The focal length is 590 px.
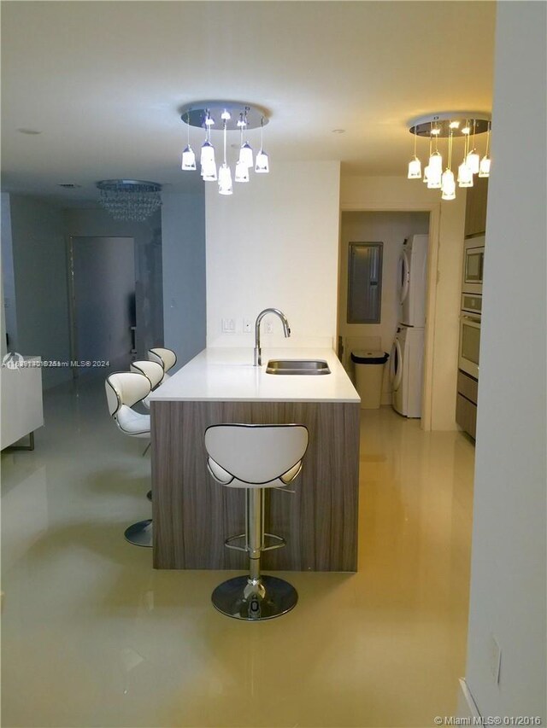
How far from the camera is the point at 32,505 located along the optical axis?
12.9 ft

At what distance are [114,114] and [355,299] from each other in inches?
166

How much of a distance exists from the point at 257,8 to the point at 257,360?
2.26 meters

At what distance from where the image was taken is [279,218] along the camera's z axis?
4.59 m

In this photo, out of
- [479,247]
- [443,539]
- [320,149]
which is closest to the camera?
[443,539]

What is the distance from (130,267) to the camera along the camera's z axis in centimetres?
759

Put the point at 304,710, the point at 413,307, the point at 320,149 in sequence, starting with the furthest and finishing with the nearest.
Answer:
the point at 413,307, the point at 320,149, the point at 304,710

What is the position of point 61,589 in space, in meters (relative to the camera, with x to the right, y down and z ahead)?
(-1.03, 1.10, 2.90)

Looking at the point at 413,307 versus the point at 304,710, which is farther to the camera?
the point at 413,307

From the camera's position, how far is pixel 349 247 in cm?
695

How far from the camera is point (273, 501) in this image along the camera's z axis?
3094 millimetres

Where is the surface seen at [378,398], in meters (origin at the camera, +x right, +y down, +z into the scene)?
(1.20, 0.39, 6.80)

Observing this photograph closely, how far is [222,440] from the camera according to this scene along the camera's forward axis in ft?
8.20

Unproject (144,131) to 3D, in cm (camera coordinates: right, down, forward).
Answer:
(-79, -142, 361)

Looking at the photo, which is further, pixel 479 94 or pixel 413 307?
pixel 413 307

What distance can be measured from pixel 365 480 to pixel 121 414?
196cm

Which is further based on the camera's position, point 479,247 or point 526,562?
point 479,247

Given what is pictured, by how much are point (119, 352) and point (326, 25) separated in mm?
6043

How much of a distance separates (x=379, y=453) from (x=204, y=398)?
257 centimetres

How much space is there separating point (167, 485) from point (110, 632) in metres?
0.76

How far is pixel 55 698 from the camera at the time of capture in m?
2.14

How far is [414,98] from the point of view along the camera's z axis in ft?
9.41

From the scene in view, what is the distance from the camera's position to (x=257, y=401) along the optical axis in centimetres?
294
